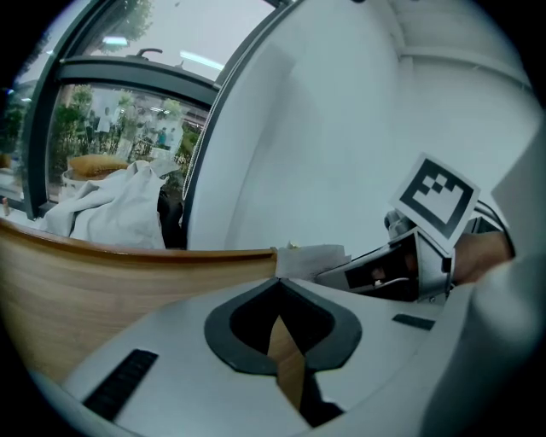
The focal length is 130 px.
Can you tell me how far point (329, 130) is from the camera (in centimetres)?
20.1

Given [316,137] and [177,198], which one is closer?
[316,137]

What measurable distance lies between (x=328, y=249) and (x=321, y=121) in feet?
0.776

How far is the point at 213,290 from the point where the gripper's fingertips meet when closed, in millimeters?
87

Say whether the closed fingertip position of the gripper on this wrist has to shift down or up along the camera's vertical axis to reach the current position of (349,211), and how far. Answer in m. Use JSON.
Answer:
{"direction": "up", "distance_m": 0.062}

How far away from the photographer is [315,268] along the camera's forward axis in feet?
0.528

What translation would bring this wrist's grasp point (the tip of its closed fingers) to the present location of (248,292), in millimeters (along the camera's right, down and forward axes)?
(-25, -5, -35)

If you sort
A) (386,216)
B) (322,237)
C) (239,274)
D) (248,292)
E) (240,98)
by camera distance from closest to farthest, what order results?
1. (248,292)
2. (386,216)
3. (239,274)
4. (322,237)
5. (240,98)

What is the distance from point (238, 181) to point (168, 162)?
0.427m

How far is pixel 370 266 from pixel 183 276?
0.645 feet

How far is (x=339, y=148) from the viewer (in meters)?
0.192

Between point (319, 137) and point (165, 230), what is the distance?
18.92 inches

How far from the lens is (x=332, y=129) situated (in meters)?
0.198

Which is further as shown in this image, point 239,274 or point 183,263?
point 239,274

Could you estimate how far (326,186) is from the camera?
207 millimetres

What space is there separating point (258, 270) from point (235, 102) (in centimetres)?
48.7

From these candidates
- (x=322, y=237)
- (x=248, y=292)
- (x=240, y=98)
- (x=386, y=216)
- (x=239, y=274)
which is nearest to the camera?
(x=248, y=292)

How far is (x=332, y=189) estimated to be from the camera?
7.93 inches

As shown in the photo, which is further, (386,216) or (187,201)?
(187,201)

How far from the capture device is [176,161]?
1.512 feet

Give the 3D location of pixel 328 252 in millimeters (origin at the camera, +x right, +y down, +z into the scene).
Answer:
(71, 48, 165)

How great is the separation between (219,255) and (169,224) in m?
0.332

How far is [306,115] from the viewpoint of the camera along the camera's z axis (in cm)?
23.3

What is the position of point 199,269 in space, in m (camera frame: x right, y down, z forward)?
(-0.097, 0.067, 0.144)

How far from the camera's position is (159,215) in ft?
1.076

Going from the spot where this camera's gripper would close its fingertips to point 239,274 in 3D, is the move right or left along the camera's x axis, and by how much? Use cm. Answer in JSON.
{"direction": "left", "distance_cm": 5.9}

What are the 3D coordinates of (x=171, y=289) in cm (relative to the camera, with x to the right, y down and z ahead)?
(-10.9, 7.7, 10.3)
